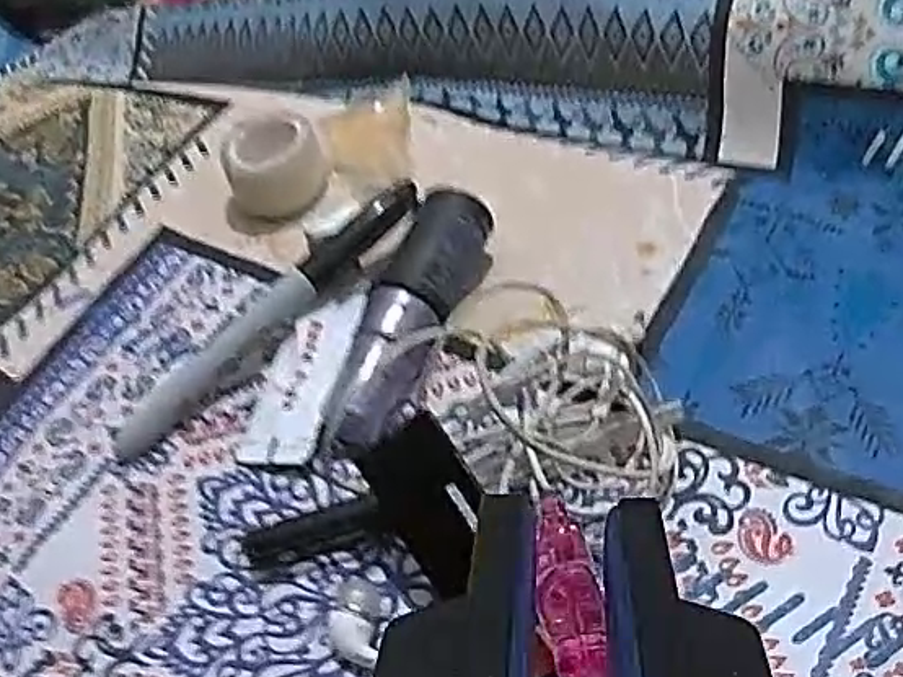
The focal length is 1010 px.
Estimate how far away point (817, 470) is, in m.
0.267
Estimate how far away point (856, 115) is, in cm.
38.5
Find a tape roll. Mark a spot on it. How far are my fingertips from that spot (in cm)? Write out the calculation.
Where the fingertips would meet: pixel (557, 561), depth ≈ 12.9 cm
Tape roll: pixel (276, 157), depth ≈ 37.1 cm
Forward = object depth - fingertip depth = 37.1 - 12.9 = 24.2 cm
Right of the fingertips ≈ -10.5 cm
Down from the fingertips ≈ -8.4 cm
Distance = √(forward² + right² + down²) = √(24.2² + (-10.5)² + (-8.4)²) = 27.7 cm
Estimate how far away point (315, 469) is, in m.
0.286
